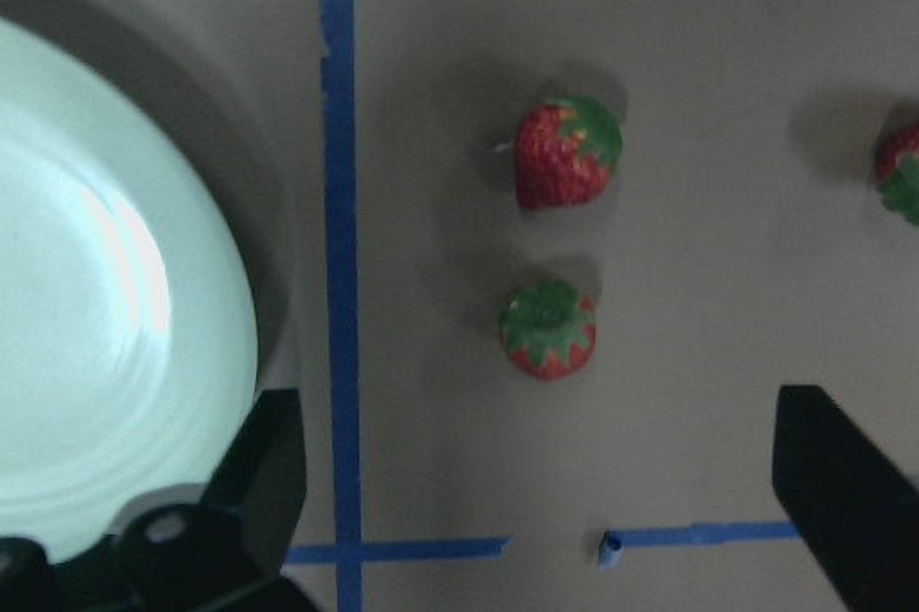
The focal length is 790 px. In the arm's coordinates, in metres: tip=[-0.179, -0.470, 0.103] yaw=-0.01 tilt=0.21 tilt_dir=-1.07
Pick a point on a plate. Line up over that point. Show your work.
Plate: pixel (93, 332)
Going straight down, the gripper lands at: (488, 216)
Gap right in the image ~ -0.127 m
Gap up in the image ~ -0.029 m
Image right, in the arm's axes = (cos(yaw), sin(yaw)) = (cos(-0.01), sin(-0.01)) = (1.000, -0.010)
Image up, in the arm's axes = (-sin(yaw), cos(yaw)) = (0.010, 1.000)
Move = gap right * image right + gap up * image up = -0.127 * (1.000, -0.010) + (-0.029) * (0.010, 1.000) = (-0.127, -0.028) m
Goal = tip + move = (-0.179, -0.470) + (-0.127, -0.028) = (-0.306, -0.498) m
Distance to move = sqrt((-0.127)**2 + (-0.028)**2) = 0.130 m
Lined up already (within 0.02 m)? 0.130 >= 0.02, so no
